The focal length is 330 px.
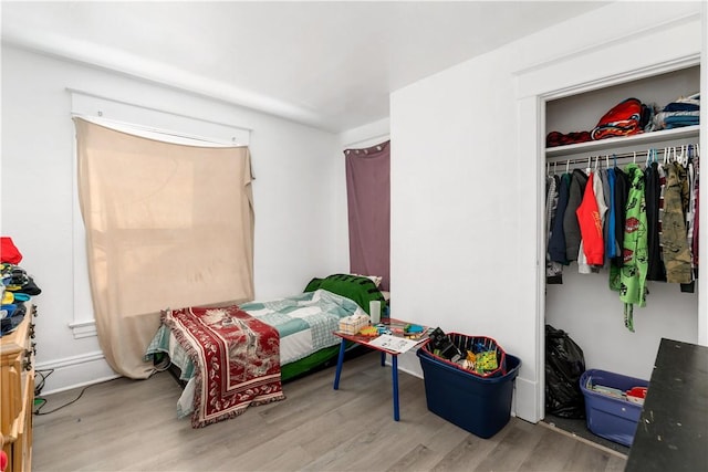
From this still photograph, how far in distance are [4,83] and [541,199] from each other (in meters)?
3.71

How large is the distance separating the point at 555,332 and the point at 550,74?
1703 mm

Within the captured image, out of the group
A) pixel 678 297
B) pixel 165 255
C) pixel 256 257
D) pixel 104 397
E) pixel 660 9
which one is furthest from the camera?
pixel 256 257

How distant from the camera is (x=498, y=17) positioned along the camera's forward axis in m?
1.93

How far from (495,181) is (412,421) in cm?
171

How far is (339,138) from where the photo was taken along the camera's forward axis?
4230 millimetres

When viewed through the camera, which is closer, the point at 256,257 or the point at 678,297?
the point at 678,297

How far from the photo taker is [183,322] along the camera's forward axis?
262 centimetres

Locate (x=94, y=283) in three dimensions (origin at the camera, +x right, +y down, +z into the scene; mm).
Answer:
(-2020, 370, 2531)

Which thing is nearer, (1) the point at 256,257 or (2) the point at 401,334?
(2) the point at 401,334

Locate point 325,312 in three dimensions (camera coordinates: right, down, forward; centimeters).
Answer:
(-26, 71, 304)

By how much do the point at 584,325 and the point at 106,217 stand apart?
369cm

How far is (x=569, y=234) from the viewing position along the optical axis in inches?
82.4

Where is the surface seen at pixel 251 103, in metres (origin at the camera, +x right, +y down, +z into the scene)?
(-1.02, -1.33, 3.25)

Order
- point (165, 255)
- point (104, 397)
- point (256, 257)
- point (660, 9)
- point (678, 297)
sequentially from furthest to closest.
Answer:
point (256, 257) > point (165, 255) > point (104, 397) > point (678, 297) > point (660, 9)

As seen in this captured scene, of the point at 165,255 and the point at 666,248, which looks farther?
the point at 165,255

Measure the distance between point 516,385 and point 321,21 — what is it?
2630mm

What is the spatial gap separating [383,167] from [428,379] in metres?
2.19

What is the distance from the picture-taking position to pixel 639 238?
184 cm

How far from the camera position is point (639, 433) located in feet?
1.74

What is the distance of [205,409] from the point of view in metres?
2.09

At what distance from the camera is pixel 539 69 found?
2061 millimetres

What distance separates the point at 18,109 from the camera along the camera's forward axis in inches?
89.8
